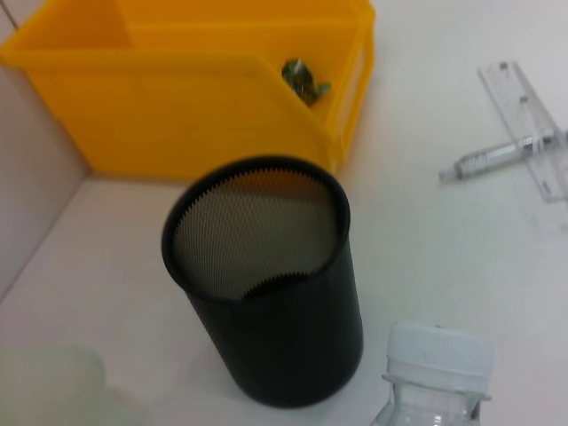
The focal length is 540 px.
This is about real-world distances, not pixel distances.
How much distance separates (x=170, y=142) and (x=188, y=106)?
0.145ft

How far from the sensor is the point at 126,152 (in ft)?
1.31

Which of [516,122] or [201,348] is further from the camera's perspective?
[516,122]

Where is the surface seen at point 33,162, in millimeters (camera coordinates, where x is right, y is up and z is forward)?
(-172, 37, 385)

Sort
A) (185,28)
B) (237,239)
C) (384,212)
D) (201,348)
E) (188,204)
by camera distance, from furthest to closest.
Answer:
(185,28) > (384,212) > (201,348) > (237,239) > (188,204)

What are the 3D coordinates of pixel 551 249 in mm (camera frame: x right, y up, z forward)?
(157, -20, 313)

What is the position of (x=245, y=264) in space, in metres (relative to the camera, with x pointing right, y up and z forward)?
(-0.018, -0.027, 0.296)

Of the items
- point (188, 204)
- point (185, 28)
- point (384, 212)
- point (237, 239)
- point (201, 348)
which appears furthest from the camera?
point (185, 28)

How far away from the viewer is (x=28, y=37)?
35.9 centimetres

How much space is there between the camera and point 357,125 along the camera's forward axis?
0.42 metres

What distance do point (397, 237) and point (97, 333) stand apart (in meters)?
0.20

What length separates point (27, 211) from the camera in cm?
38.5

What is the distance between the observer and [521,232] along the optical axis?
32.5cm

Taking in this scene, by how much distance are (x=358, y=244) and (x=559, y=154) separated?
0.461 feet

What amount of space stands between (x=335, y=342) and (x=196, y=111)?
0.555 feet

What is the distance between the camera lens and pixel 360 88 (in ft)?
1.28

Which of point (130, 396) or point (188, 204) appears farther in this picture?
point (130, 396)

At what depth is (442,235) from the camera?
33.4 cm

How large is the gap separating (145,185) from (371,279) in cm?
19.4

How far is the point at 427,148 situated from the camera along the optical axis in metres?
0.39

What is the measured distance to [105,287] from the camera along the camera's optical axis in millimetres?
360

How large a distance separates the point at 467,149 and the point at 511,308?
0.13m

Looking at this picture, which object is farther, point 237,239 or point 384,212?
point 384,212
